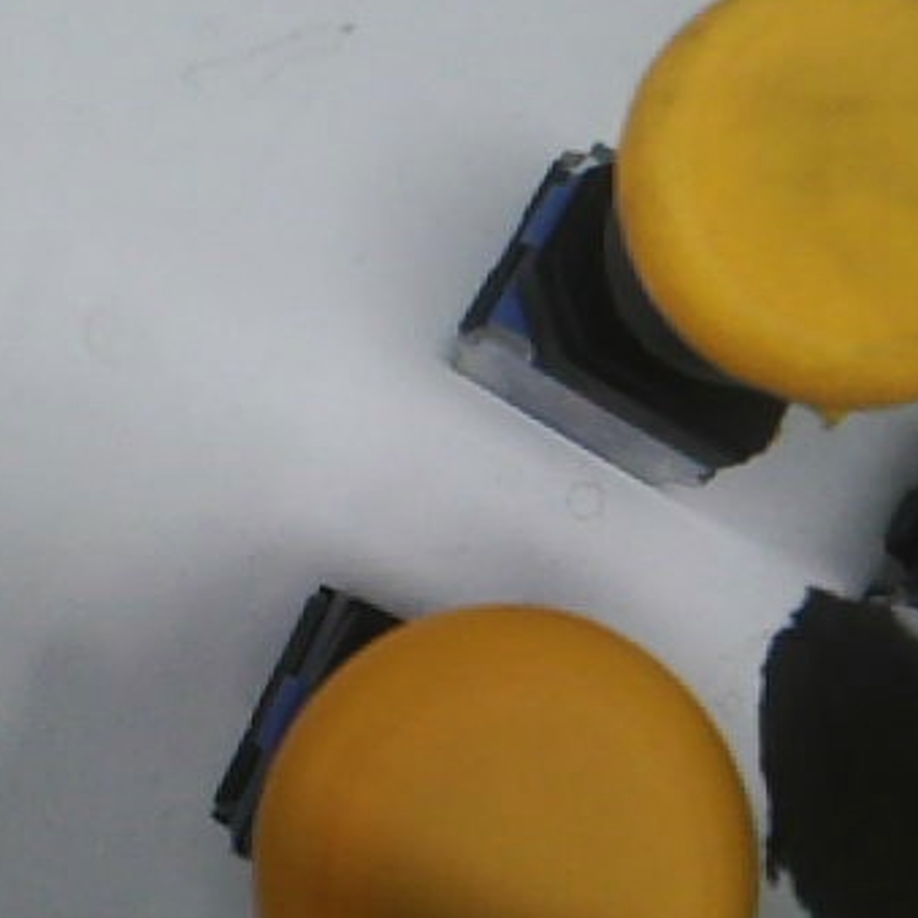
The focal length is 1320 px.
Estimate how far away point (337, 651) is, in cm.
15.9
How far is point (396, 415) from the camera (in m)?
0.180
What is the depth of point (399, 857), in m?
0.098
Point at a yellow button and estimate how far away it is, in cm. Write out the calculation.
Location: (507, 840)
Endpoints: (255, 851), (754, 851)
Span in pixels = 754 - 255 = 499 px
Actual span ~ 3.8 cm
Depth = focal length * actual span / span in pixels = 1320 * 3.8 / 499 = 10.1 cm
